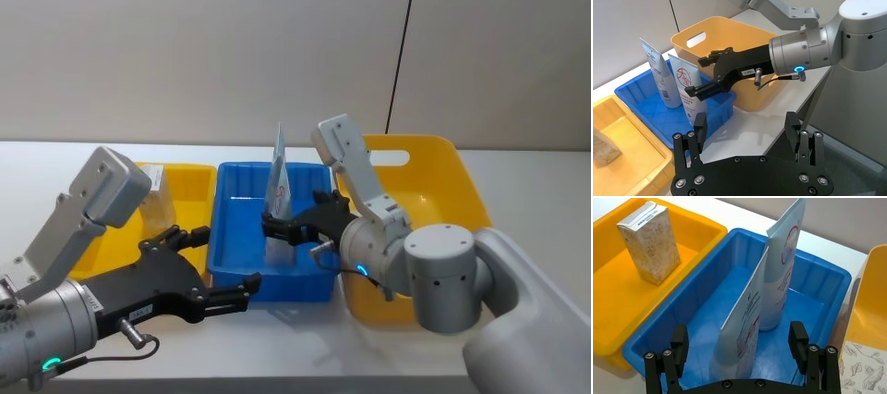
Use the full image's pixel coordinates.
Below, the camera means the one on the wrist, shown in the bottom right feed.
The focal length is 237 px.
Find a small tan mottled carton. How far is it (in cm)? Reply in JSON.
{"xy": [650, 241], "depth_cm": 30.3}
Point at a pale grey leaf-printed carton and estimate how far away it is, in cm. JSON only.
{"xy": [868, 391], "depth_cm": 25.2}
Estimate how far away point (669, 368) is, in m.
0.144
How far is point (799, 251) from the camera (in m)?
0.322
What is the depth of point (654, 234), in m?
0.304
